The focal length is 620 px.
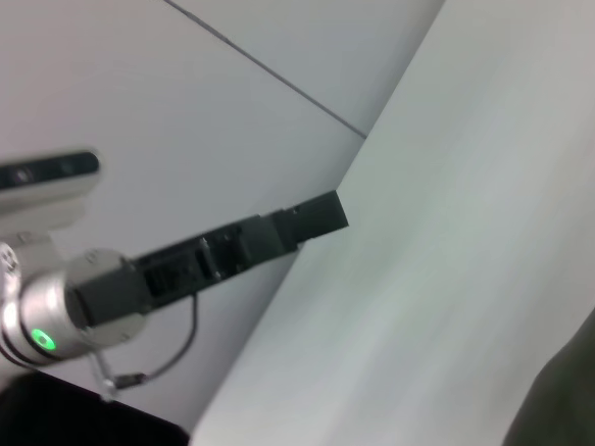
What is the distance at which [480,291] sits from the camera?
408 millimetres

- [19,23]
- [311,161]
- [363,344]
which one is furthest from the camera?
[311,161]

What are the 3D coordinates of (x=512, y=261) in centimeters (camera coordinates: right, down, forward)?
(13.9, 2.5, 39.6)

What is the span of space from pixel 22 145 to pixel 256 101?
9.27 inches

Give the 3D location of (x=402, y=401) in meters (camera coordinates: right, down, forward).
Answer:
(0.072, 0.122, 0.419)

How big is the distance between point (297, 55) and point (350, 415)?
1.290 feet

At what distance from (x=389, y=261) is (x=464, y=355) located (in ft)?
0.48

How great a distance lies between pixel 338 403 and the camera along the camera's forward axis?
1.581ft

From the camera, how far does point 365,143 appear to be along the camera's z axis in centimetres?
68.8

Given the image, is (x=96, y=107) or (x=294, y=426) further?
(x=96, y=107)

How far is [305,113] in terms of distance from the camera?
693 millimetres

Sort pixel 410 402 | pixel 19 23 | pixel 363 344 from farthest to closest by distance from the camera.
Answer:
1. pixel 19 23
2. pixel 363 344
3. pixel 410 402

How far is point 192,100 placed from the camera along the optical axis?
0.65 metres

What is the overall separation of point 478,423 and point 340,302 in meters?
0.22

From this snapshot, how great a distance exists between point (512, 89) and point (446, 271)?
0.16m

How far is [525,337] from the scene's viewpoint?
35.6 cm

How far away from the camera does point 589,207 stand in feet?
1.19

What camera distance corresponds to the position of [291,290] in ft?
2.17

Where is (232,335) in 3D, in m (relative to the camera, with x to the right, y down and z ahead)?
(-0.076, 0.130, 0.717)

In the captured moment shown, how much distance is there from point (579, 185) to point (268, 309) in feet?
1.27

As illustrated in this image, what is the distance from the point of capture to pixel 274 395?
57.8cm

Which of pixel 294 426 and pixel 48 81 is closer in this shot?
pixel 294 426

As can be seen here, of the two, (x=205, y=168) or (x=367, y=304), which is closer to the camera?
(x=367, y=304)
